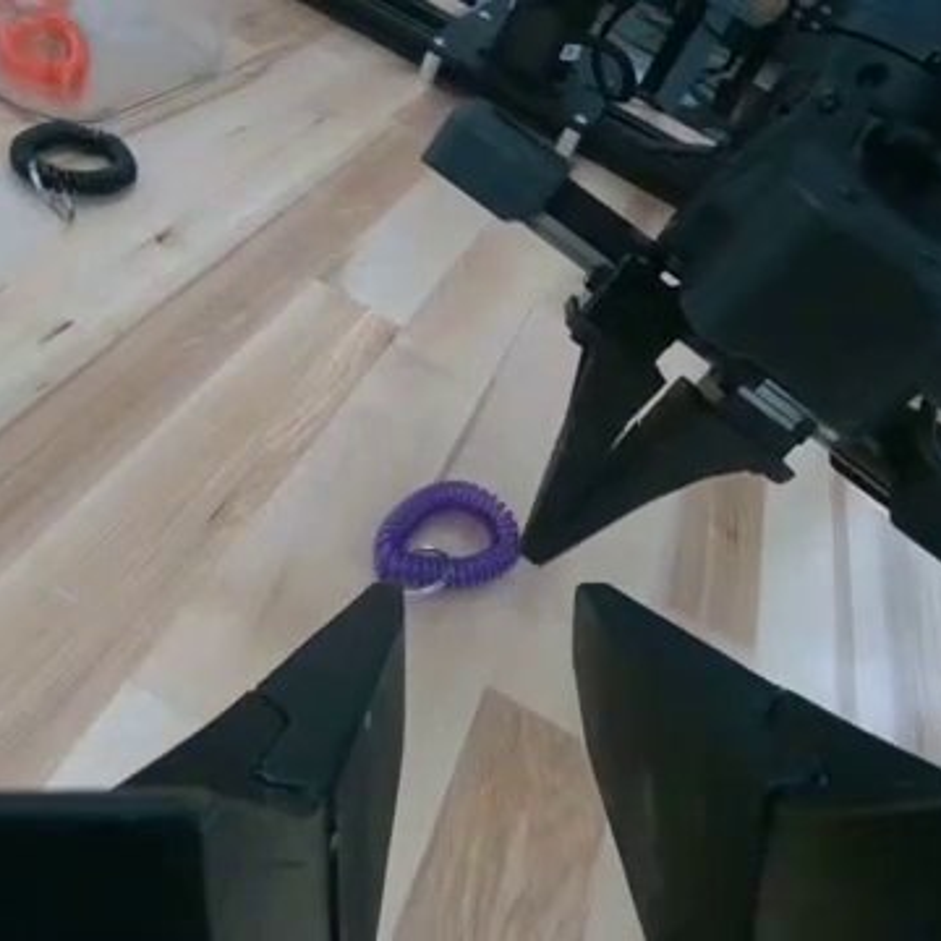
Prompt: Picture this frame reflected across its vertical center line. On which side of the purple coil, left or right, does the black spring keychain land?
A. left B. right
Response: B.

Prompt: Cropping slivers off the image's lower edge, which object is lost sooner, the purple coil or the black spring keychain?
A. the black spring keychain B. the purple coil
Response: B.

Prompt: If some code reports x(the purple coil) < x(the black spring keychain) for this photo, which way across the image, right or left, does its x-axis run?
A. right B. left
Response: B.

